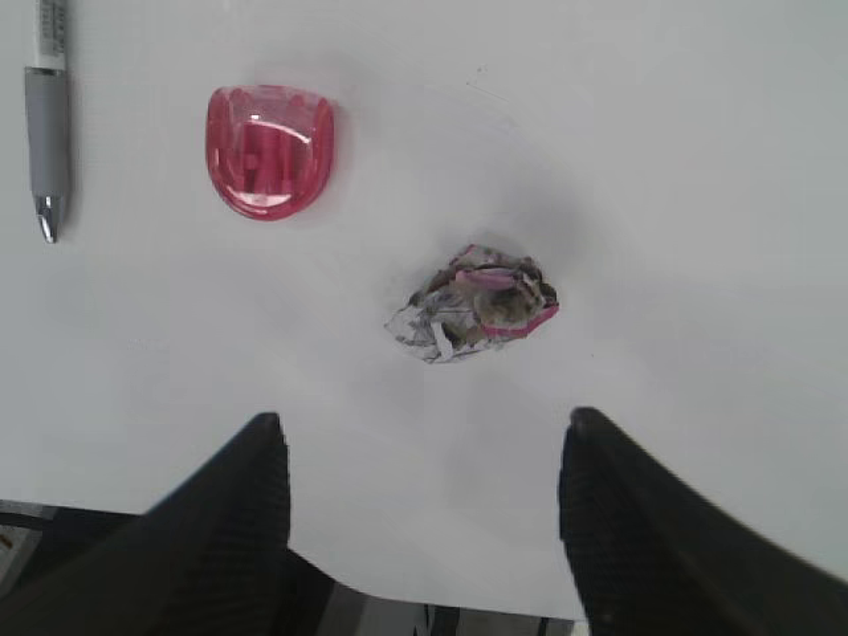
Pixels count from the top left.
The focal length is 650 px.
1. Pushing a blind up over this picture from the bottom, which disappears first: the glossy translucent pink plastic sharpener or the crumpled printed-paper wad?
the crumpled printed-paper wad
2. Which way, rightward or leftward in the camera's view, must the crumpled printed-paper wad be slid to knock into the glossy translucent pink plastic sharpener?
leftward
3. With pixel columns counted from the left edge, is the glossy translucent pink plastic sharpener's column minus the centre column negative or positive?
negative
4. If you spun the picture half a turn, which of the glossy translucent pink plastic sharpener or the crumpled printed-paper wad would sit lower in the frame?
the glossy translucent pink plastic sharpener
